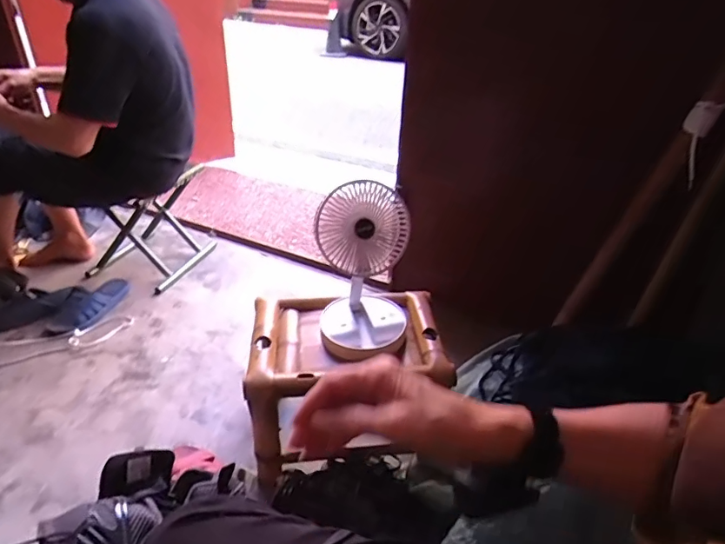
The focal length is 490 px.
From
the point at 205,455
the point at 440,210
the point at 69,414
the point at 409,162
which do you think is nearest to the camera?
the point at 205,455

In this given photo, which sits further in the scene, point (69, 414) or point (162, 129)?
point (162, 129)

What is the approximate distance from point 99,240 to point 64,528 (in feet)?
5.044

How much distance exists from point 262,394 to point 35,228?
4.508 ft

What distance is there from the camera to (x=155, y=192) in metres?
1.364

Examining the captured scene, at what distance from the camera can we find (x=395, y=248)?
33.35 inches

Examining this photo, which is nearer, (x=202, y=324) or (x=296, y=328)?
(x=296, y=328)

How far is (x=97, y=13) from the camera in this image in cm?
101.7

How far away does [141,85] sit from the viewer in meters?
1.147

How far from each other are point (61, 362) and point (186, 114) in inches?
27.43

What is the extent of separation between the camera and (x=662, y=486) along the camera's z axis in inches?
13.68

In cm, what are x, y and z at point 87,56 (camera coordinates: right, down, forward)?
(-60.0, -47.1, 106.6)

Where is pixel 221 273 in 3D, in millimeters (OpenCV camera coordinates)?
(-441, 4, 1525)

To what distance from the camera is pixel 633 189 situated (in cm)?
136.5

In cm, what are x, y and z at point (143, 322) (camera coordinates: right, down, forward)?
(-59.6, 13.8, 132.8)

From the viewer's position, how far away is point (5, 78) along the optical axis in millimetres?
1231

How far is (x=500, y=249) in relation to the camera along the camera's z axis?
1675 mm

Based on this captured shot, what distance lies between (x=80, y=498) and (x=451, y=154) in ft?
3.654

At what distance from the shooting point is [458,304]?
1.887 meters

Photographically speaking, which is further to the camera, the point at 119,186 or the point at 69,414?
the point at 119,186

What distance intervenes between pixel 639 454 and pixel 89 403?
1111 mm

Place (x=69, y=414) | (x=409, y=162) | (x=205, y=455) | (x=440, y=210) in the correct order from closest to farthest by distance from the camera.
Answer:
(x=205, y=455) → (x=69, y=414) → (x=409, y=162) → (x=440, y=210)

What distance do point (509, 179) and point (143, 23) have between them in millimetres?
982
